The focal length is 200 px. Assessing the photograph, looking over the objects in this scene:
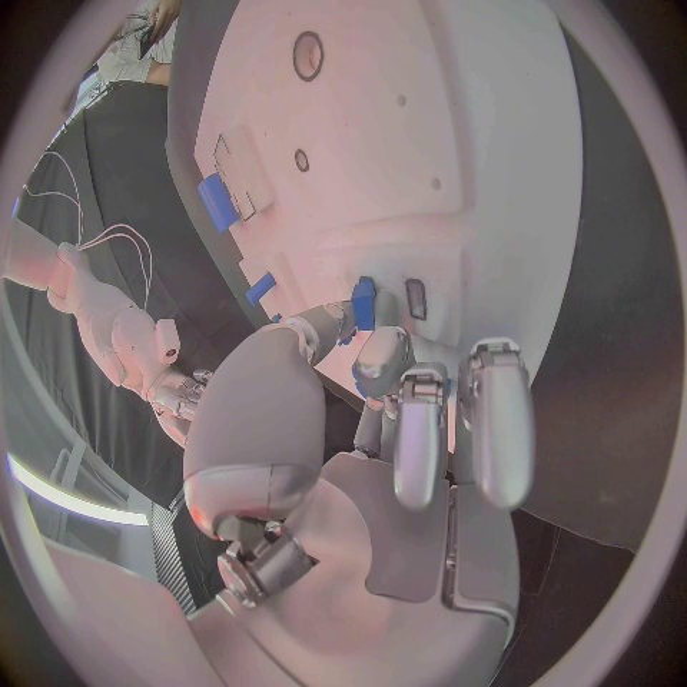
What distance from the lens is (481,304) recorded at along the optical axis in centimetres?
8.7

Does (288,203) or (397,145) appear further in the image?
(288,203)

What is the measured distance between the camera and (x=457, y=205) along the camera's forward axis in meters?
0.06

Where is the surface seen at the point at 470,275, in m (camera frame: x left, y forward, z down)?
(-0.061, 0.083, -0.029)

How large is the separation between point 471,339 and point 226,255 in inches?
18.83

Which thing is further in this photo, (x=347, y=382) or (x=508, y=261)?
(x=347, y=382)

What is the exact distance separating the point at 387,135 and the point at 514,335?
10.0cm

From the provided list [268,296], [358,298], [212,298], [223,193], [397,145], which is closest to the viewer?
[397,145]

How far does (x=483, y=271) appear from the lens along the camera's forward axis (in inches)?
3.01

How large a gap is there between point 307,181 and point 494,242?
0.11 meters

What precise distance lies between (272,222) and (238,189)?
1.69 inches

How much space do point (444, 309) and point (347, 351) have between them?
15.1cm

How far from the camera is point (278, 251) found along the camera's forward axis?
0.19 meters

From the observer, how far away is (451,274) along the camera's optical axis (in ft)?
0.27

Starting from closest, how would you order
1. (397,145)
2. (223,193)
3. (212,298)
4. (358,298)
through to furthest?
(397,145), (358,298), (223,193), (212,298)

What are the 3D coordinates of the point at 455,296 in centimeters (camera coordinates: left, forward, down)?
(-5.5, 8.8, -2.0)

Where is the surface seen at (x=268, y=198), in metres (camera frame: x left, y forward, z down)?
(0.069, 0.143, -0.104)

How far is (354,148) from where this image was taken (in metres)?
0.07

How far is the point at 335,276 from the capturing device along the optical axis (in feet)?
0.50

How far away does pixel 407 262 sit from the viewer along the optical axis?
0.10 metres

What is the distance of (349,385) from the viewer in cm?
30.3

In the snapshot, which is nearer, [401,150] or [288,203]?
[401,150]

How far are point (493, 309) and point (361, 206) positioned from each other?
0.08 metres
